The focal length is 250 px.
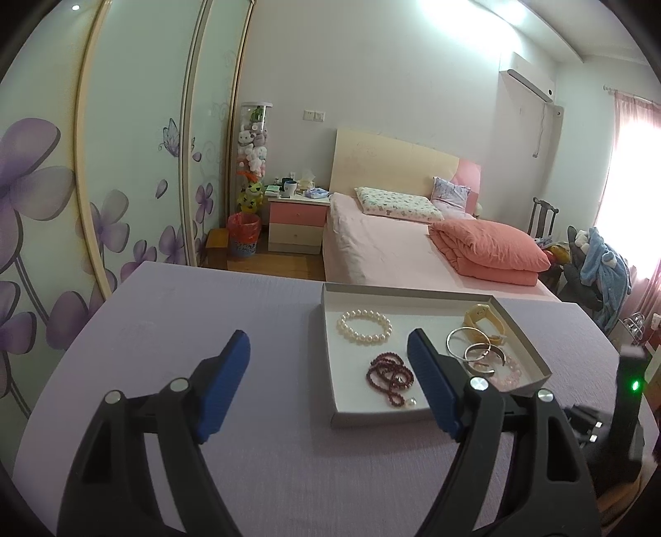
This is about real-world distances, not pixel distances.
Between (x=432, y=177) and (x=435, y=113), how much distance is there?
0.64 meters

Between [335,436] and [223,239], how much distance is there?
1657mm

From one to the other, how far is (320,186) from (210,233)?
1022 mm

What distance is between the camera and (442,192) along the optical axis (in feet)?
6.74

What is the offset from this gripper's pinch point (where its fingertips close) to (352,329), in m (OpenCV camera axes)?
(0.030, 0.045, 0.198)

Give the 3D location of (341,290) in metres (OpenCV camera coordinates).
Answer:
(0.019, 0.030, 0.378)

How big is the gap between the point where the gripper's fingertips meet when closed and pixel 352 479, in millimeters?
155

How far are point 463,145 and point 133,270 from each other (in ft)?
8.98

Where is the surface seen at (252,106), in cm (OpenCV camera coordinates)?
(-60.9, -128.9, 163.5)

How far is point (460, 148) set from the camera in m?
2.04

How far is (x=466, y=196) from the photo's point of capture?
83.01 inches

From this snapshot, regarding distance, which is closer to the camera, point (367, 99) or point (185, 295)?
point (185, 295)

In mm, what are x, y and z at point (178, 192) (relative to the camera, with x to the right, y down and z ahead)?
(-822, -422, 1163)

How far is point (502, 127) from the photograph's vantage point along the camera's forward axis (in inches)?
75.44

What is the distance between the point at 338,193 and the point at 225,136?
1079mm

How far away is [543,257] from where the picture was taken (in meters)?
1.15

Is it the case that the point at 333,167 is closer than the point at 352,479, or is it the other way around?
the point at 352,479

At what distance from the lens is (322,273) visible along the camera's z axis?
1855mm

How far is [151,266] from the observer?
0.39 meters

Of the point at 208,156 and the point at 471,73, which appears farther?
the point at 471,73

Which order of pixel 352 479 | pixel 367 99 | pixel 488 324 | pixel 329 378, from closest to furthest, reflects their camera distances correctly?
pixel 352 479, pixel 329 378, pixel 488 324, pixel 367 99

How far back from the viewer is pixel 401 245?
55.96 inches

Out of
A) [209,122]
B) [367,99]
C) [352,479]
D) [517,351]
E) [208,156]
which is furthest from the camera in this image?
[367,99]

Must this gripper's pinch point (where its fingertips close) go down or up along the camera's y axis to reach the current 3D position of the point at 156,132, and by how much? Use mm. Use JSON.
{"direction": "up", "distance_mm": 643}

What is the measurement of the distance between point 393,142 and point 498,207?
4.895 feet

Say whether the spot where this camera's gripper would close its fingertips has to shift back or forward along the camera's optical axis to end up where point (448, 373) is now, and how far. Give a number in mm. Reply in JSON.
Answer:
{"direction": "back", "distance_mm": 50}

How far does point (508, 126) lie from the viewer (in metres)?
1.91
